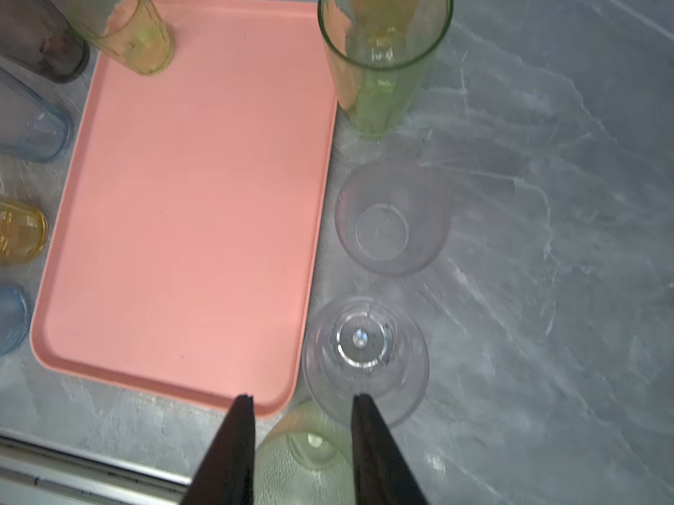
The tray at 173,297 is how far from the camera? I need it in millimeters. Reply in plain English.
The tray at 173,297 has a depth from the camera of 352 mm.
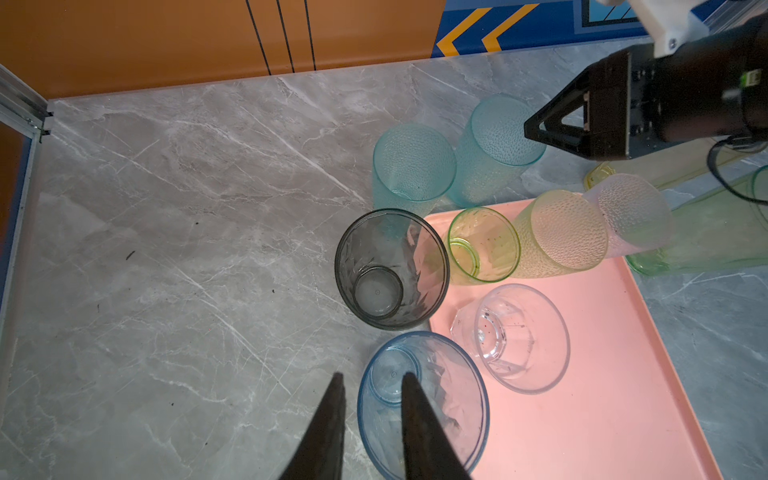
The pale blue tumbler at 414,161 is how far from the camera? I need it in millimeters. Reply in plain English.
The pale blue tumbler at 414,161 has a depth from the camera of 250 mm.
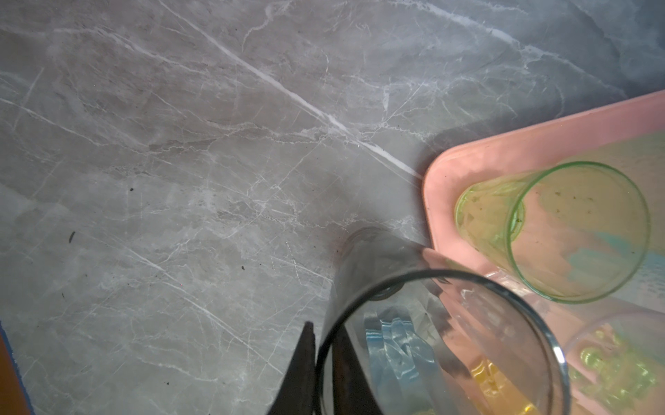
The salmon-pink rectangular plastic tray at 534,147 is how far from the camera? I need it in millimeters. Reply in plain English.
The salmon-pink rectangular plastic tray at 534,147 has a depth from the camera of 196 mm.
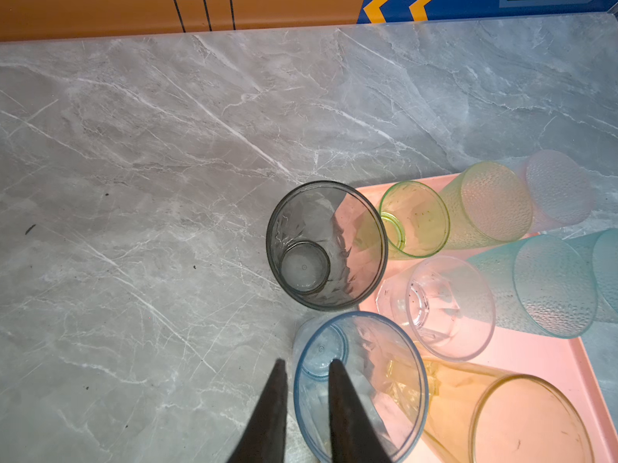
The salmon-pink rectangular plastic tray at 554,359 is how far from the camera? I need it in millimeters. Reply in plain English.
The salmon-pink rectangular plastic tray at 554,359 has a depth from the camera of 321 mm.
